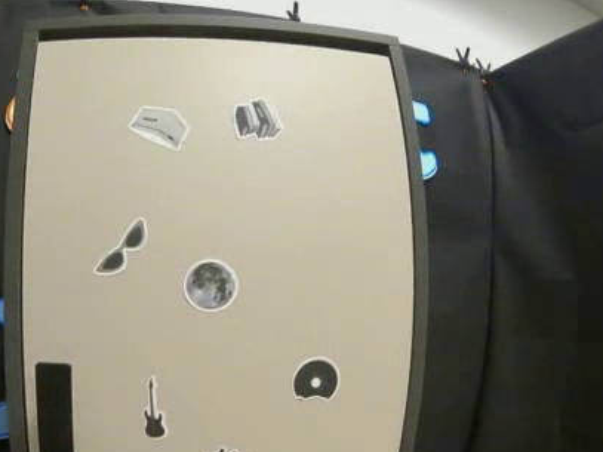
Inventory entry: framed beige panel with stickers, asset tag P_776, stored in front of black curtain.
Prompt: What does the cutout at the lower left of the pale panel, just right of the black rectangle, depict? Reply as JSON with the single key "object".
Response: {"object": "electric guitar"}

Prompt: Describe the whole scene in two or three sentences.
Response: A large beige panel with a dark grey frame fills most of the view, with black-and-white cutouts scattered across it, including a cap, books, sunglasses, a moon, a guitar and a disc. A black rectangle sits at its lower left. Black fabric hangs behind it, with small clips along the top and a few blue objects partly visible at the sides of the panel.

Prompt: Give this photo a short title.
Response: Pale panel with monochrome stickers

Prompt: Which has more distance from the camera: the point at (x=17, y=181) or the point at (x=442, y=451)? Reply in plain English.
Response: Seen from the camera, of the point at (x=442, y=451) and the point at (x=17, y=181) the further one is the point at (x=442, y=451).

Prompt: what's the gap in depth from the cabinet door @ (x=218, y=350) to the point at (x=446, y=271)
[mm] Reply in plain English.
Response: The point at (x=446, y=271) sits deeper in the scene than the cabinet door @ (x=218, y=350), by 781 millimetres.

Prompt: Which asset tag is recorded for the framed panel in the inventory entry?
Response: The recorded asset tag is P_776.

